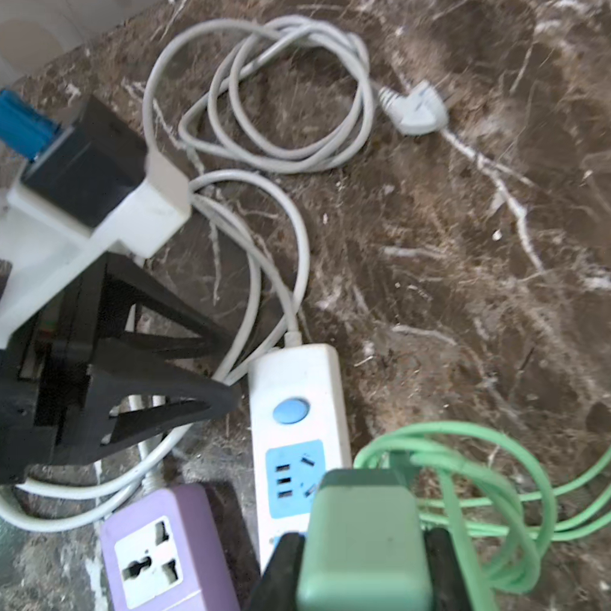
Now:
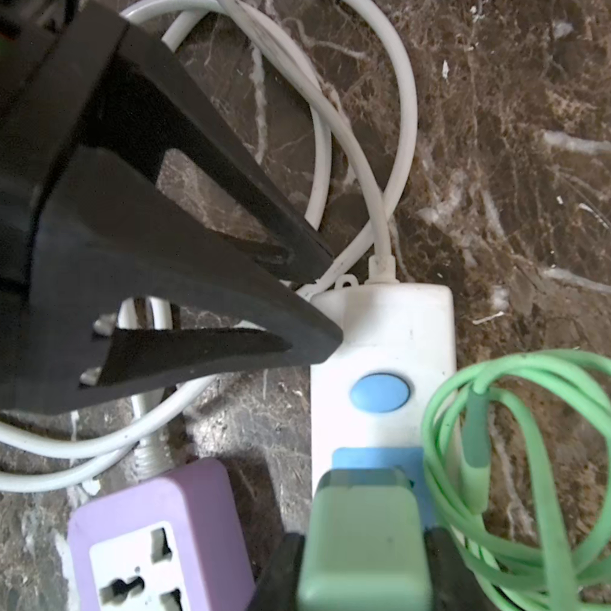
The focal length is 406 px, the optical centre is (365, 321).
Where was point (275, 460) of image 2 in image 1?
[236, 476]
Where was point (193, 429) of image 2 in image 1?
[181, 465]
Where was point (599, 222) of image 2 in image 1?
[421, 294]
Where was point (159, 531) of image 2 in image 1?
[160, 524]
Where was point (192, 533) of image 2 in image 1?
[182, 523]
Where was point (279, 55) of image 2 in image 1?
[224, 224]
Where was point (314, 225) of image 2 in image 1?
[250, 321]
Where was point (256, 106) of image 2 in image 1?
[213, 253]
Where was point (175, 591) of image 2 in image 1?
[172, 561]
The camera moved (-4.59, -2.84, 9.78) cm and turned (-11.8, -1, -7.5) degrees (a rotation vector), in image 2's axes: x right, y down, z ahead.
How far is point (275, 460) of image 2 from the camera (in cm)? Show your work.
Match in image 1: (236, 476)
Lens distortion: small, but non-square pixels can throw off triangulation
Estimated depth ≈ 17.0 cm
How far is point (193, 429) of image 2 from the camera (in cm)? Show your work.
Match in image 1: (181, 465)
Lens distortion: small, but non-square pixels can throw off triangulation
Estimated depth ≈ 17.7 cm
